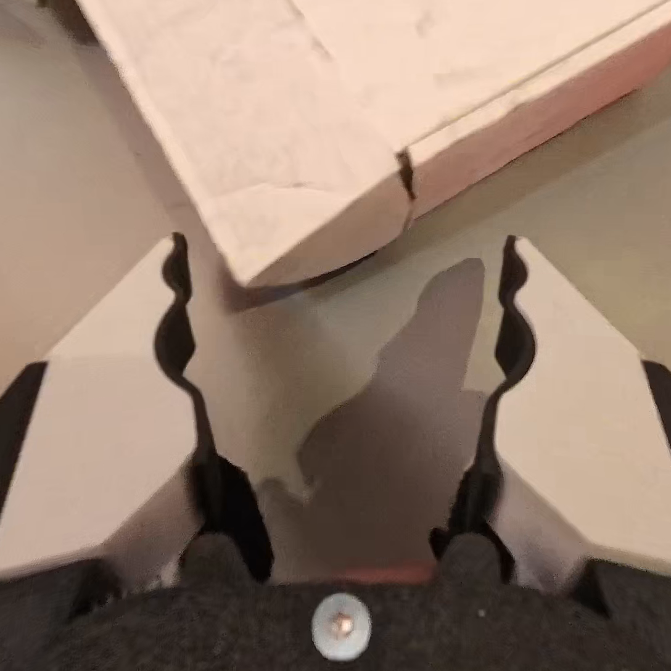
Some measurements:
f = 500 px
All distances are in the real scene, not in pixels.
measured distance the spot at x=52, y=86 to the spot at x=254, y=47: 0.101 m
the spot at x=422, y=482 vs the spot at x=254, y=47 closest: the spot at x=254, y=47
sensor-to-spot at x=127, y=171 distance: 0.171 m
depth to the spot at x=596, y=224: 0.162 m
